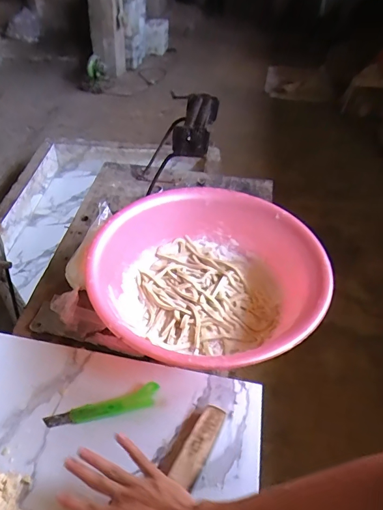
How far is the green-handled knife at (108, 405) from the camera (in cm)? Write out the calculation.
Opposite edges: (47, 427), (158, 389)
Actual size across the view ≈ 18.6 cm
Size in the image = √((158 − 47)² + (427 − 389)²) = 117 px
Focal length ≈ 390 px
Distance from the camera = focal length × actual size / size in the image = 390 × 18.6 / 117 = 62.0 cm
